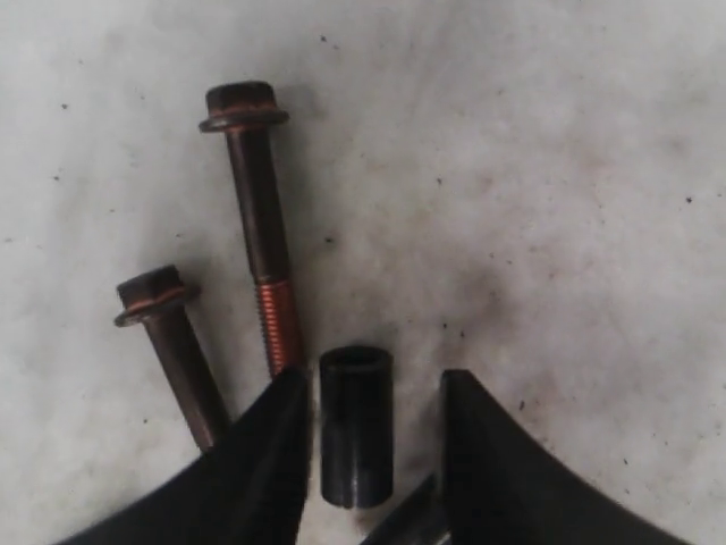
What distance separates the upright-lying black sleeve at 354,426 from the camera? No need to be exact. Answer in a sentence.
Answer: The camera's distance to the upright-lying black sleeve at 354,426 comes out to 5 in.
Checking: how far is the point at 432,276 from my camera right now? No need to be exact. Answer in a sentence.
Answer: The camera sees the point at 432,276 at a depth of 5 in.
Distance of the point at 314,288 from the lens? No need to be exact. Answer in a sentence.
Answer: From the viewpoint of this photo, the point at 314,288 is 6 in away.
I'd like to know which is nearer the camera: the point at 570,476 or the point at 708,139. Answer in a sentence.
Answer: Comparing the point at 570,476 with the point at 708,139, the nearer to the camera is the point at 570,476.
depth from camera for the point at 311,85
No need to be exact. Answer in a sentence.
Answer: The estimated depth of the point at 311,85 from the camera is 5 in.
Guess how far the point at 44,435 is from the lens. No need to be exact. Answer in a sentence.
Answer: From the viewpoint of this photo, the point at 44,435 is 6 in away.
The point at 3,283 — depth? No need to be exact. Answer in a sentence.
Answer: The depth of the point at 3,283 is 6 in.
